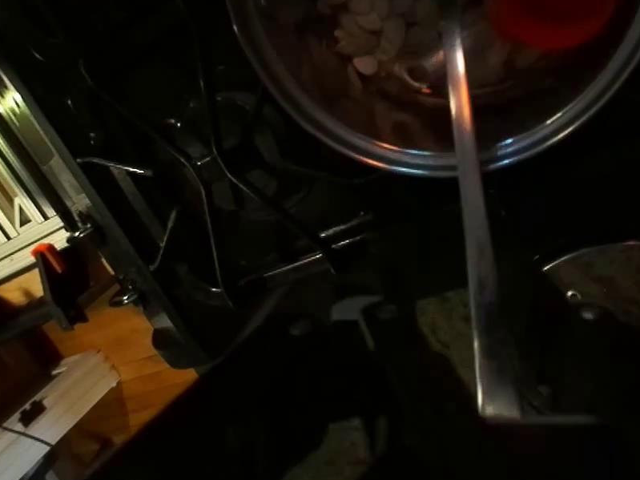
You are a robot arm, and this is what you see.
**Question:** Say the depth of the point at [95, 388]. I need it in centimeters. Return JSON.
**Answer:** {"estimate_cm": 223.2}

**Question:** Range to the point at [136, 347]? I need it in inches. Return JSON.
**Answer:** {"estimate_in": 85.1}

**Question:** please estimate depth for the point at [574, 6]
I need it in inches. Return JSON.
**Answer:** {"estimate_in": 11.0}

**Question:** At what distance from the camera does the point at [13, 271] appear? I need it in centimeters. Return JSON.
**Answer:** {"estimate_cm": 76.3}

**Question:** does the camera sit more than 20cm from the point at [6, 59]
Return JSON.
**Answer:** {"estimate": true}

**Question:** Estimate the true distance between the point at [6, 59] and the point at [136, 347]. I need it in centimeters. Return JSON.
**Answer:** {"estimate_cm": 177.3}

